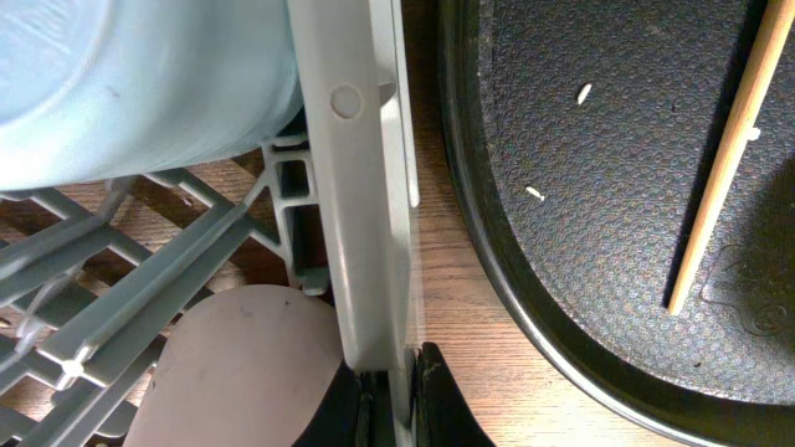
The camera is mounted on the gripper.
the light blue cup at pixel column 138, row 87 left or right of hand: left
the pink-white cup at pixel column 237, row 374 fingertip range (centimeters): 6
camera range to the light blue cup at pixel column 138, row 87 (centimeters): 5
horizontal and vertical TCP correction for the grey dishwasher rack at pixel column 342, row 186 (centimeters): left: 1 / up: 5
Hand cam up/down from the tool axis for the light blue cup at pixel column 138, row 87: up
the grey dishwasher rack at pixel column 342, row 186 depth from viewpoint (centimeters): 6
